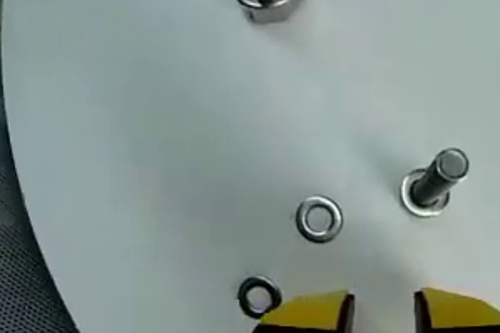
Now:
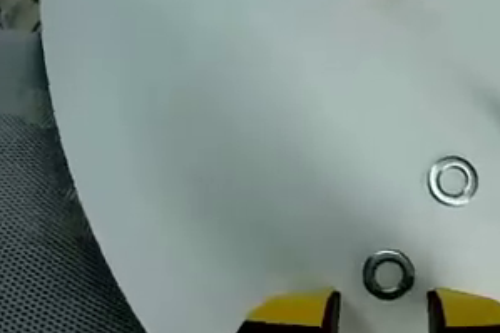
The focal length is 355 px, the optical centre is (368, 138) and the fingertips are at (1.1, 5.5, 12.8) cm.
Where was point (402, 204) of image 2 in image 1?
[276, 236]
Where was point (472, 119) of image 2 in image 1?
[344, 162]
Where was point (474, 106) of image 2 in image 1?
[347, 149]
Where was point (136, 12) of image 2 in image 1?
[75, 37]
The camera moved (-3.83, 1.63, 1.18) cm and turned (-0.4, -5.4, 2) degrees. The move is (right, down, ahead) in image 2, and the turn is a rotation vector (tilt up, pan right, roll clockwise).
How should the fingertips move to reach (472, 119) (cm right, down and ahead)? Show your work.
In image 1: (344, 162)
Lens distortion: small
Corrected for the turn = (344, 162) rotated by (0.4, 5.4, -2) degrees = (378, 160)
Shift in x = 378 - 472 = -94 px
Pixels from centre = 378 - 368 = 10 px
Depth = (focal length · move right - pixels from centre · move ahead) / shift = (355 · (-3.83) - 10 · 1.18) / (-94) = (-1359.65 - 11.8) / (-94) = -1371.45 / (-94) = 14.6 cm
Right of the camera = (x - centre x) · depth / focal length = (472 - 368) · 14.6 / 355 = 4.3 cm
Down from the camera = (y - centre y) · depth / focal length = (119 - 138) · 14.6 / 355 = -0.8 cm
From the fingertips = (right, down, depth) - fingertips = (4.3, -0.8, 14.6) - (1.1, 5.5, 12.8) = (3.2, -6.3, 1.8) cm
Between the fingers? no
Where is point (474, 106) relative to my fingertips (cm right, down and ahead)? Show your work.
In image 1: (347, 149)
Lens distortion: small
Corrected for the turn = (347, 149) rotated by (0.4, 5.4, -2) degrees = (381, 147)
Shift in x = 381 - 474 = -93 px
Pixels from centre = 381 - 368 = 13 px
Depth = (focal length · move right - pixels from centre · move ahead) / shift = (355 · (-3.83) - 13 · 1.18) / (-93) = (-1359.65 - 15.34) / (-93) = -1374.99 / (-93) = 14.8 cm
Right of the camera ≈ 4.6 cm
Down from the camera ≈ -1.4 cm
From the fingertips = (right, down, depth) - fingertips = (4.6, -1.4, 14.8) - (1.1, 5.5, 12.8) = (3.5, -6.9, 2.0) cm
Between the fingers? no
